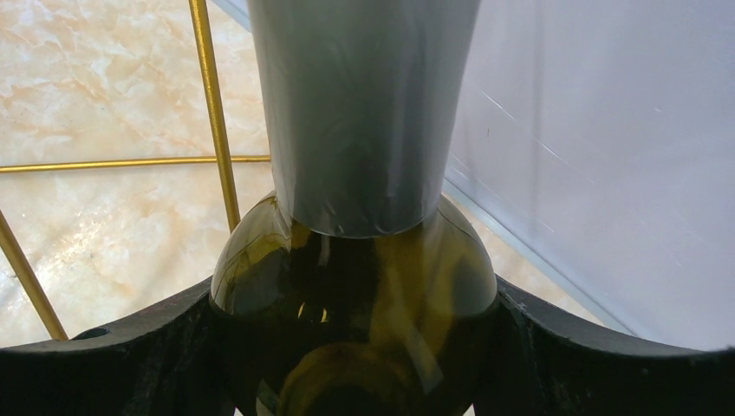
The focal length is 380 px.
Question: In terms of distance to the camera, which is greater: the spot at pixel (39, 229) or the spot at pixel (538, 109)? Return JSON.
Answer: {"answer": "spot at pixel (39, 229)"}

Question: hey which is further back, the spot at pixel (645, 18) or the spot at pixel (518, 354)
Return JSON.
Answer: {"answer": "spot at pixel (645, 18)"}

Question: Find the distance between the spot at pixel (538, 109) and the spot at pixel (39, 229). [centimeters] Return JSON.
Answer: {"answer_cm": 33.1}

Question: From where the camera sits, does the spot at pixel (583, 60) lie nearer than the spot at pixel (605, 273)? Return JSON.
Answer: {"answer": true}

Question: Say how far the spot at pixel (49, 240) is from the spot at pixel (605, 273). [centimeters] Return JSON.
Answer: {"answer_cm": 39.1}

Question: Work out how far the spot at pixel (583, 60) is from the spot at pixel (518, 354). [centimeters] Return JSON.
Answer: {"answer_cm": 14.4}

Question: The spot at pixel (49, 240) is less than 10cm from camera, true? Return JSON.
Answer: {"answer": false}

